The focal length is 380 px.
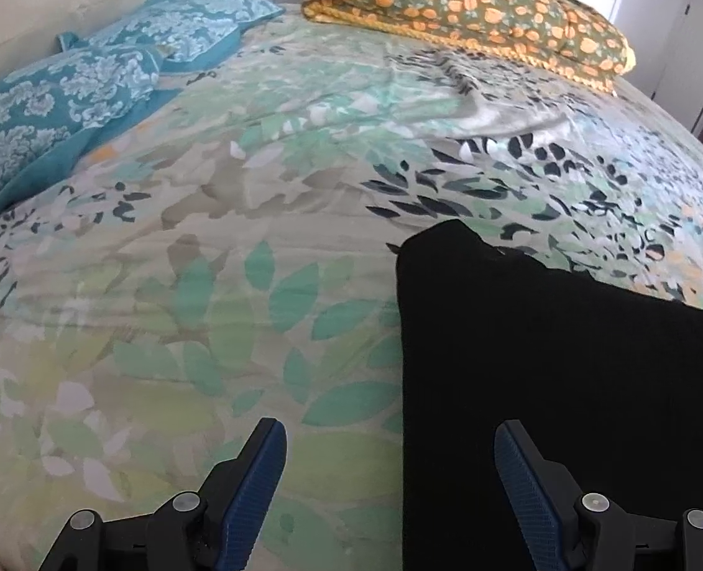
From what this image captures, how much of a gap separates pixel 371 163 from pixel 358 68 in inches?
14.54

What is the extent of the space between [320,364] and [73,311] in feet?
0.648

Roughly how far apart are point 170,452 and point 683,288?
0.474 meters

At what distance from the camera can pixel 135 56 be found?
0.480 metres

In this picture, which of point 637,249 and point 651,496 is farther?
point 637,249

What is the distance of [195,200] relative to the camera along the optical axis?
33.4cm

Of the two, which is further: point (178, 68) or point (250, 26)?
point (250, 26)

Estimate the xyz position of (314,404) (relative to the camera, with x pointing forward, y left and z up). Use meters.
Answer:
(0.200, 0.021, -0.064)

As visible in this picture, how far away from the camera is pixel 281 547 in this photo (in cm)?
14.2

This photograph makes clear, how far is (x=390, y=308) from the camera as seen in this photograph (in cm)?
25.1

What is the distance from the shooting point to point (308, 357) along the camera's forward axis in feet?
0.726

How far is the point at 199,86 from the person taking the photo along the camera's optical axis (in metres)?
0.547

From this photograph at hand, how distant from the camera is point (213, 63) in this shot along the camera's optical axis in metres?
0.641

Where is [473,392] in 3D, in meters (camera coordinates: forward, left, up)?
(0.192, -0.065, -0.057)

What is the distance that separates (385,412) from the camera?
198mm

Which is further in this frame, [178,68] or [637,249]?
[178,68]

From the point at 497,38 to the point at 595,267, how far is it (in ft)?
2.817

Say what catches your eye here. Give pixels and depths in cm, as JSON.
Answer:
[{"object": "folded orange floral quilt", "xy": [473, 0], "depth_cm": 74.2}, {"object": "leaf-print cover", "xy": [176, 287], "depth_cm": 25.5}, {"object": "black pants", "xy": [574, 406], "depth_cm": 17.9}]
